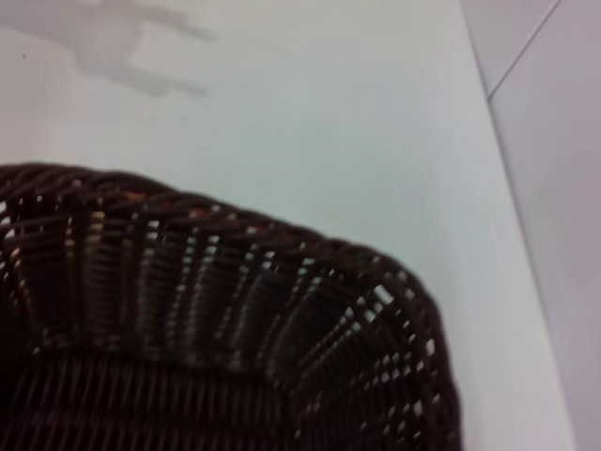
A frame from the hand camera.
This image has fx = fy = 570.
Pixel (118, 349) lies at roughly 28.2 cm from the camera.
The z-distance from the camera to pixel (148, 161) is 36.1 cm.
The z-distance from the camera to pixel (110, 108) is 37.6 cm.
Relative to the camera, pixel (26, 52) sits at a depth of 38.0 cm.
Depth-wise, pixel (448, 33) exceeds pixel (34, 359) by 28.6 cm.
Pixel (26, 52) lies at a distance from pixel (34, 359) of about 21.7 cm.
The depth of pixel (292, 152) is 40.4 cm.
